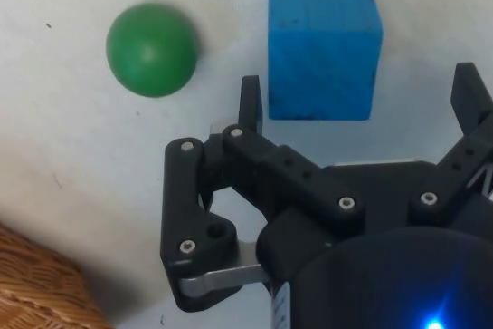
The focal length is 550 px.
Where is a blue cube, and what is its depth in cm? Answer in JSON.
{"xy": [322, 47], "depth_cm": 23.7}
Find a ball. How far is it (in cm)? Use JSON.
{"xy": [151, 49], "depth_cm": 24.8}
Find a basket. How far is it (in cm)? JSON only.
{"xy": [50, 311], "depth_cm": 35.2}
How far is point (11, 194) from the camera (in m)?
0.364
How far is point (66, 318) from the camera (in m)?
0.354
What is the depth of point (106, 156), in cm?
34.3
